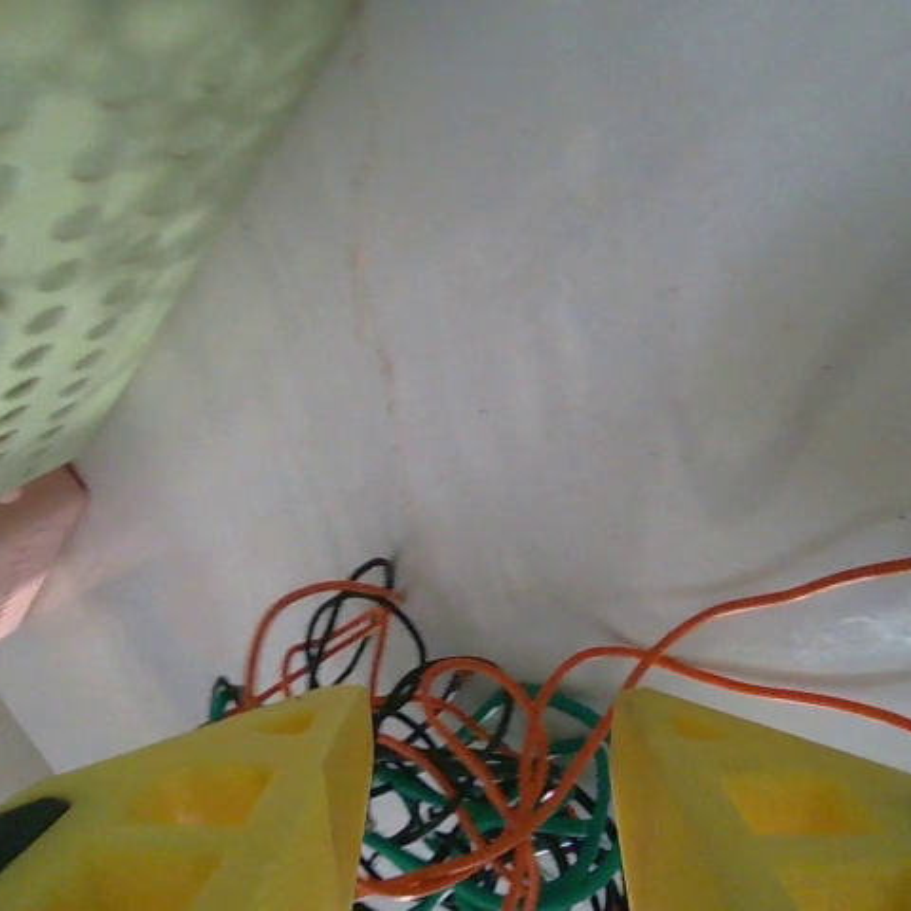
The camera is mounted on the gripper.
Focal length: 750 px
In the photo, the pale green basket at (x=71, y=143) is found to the left of the gripper.
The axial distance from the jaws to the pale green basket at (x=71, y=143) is 31 mm.
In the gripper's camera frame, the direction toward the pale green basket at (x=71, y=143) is up.
